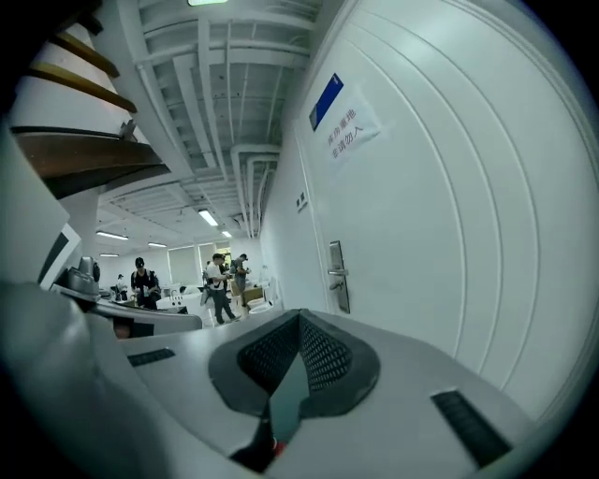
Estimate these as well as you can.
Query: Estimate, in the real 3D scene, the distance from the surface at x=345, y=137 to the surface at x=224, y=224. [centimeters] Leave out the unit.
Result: 382.8
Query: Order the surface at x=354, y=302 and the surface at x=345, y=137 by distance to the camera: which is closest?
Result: surface at x=345, y=137
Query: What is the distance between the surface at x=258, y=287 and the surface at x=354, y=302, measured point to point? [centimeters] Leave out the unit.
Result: 357.5
